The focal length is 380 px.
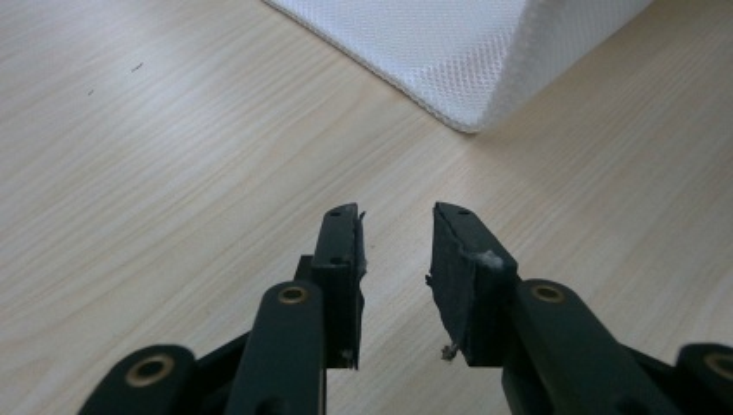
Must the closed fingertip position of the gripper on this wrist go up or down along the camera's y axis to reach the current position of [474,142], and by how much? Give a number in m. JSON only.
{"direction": "up", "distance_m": 0.040}

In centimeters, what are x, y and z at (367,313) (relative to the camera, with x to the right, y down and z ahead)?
(0.0, 4.3, 15.1)

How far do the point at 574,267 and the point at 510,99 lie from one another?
0.084 metres

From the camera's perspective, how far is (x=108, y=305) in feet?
0.539

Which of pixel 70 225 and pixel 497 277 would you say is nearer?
pixel 497 277

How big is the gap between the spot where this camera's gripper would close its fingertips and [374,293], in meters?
0.050

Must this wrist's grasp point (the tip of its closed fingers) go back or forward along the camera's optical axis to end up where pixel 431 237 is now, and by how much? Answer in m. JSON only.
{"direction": "forward", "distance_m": 0.051}

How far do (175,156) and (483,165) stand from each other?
0.537 ft

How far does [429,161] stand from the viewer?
0.186 meters

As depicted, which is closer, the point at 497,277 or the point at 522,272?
the point at 497,277

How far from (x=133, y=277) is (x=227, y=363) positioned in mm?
130

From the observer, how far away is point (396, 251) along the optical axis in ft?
0.535

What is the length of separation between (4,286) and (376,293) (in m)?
0.175

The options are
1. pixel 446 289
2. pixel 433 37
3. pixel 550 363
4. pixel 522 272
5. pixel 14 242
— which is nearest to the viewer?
pixel 550 363

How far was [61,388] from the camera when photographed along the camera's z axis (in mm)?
148

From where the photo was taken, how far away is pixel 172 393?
0.053 metres

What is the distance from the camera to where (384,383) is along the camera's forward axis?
13.7 centimetres

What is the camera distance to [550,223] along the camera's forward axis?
0.162 m

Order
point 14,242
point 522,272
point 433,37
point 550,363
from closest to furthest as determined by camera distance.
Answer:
1. point 550,363
2. point 522,272
3. point 14,242
4. point 433,37

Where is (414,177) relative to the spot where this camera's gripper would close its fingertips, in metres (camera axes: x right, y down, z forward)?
(0.013, -0.022, 0.069)

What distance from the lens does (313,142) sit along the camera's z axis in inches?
7.88

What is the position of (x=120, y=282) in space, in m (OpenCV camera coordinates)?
(-0.112, 0.034, 0.169)

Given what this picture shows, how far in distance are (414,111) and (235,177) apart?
0.101m

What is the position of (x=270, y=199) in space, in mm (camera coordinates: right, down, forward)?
(-47, -4, 184)

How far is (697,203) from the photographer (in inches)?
6.27

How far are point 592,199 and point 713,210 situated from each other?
4.7cm
